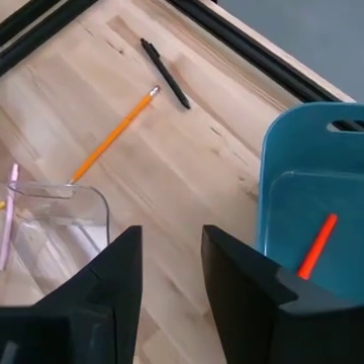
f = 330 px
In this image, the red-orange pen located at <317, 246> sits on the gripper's right.
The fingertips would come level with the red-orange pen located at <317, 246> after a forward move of 22.2 cm.
